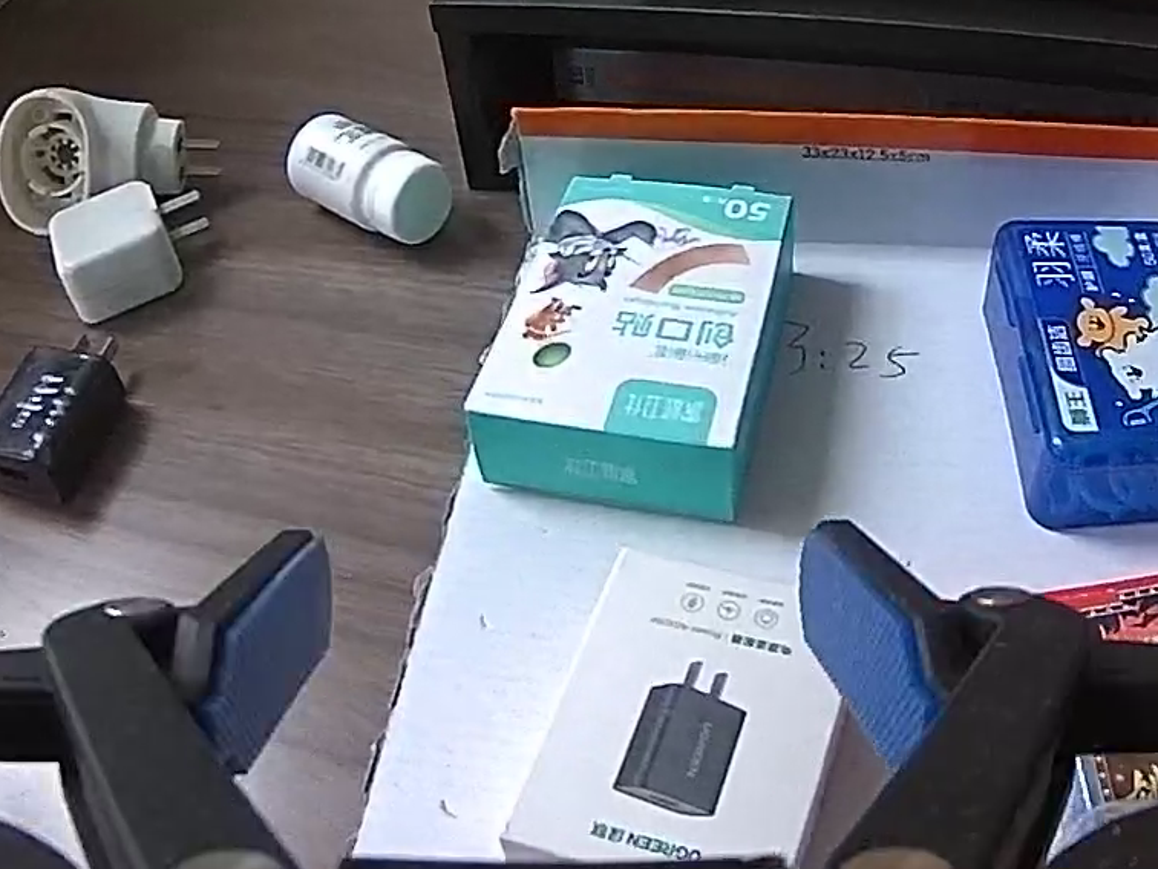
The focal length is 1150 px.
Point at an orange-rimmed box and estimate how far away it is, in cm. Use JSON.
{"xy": [906, 445], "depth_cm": 30.0}
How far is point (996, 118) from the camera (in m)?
0.345
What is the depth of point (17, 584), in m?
0.297
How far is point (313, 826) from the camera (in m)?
0.237
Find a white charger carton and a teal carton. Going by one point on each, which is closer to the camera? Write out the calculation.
White charger carton: at (679, 719), depth ≈ 22.0 cm
Teal carton: at (633, 367), depth ≈ 29.2 cm
Depths: 22.0 < 29.2
Answer: white charger carton
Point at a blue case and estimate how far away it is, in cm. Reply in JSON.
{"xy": [1115, 374], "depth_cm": 26.7}
